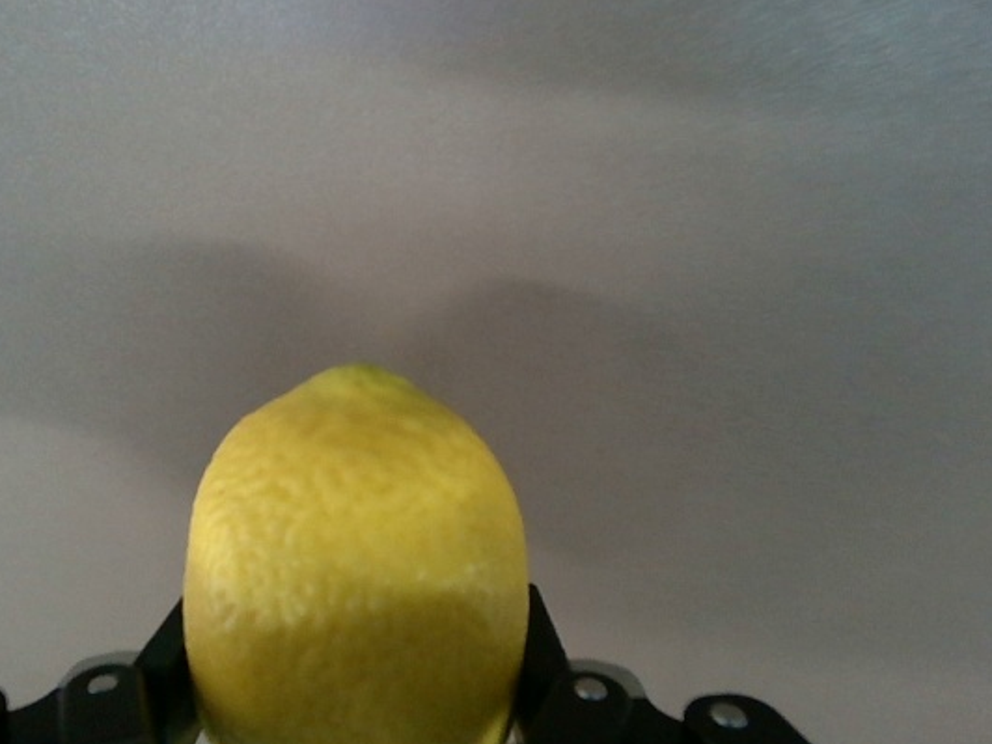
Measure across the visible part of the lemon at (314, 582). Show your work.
Real size ≈ 5.7 cm
Opposite edges: (185, 582), (526, 582)
Size in pixels = 526 - 185 = 341 px
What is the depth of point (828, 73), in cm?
15.7
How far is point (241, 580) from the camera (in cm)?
11.0
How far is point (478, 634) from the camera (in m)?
0.111
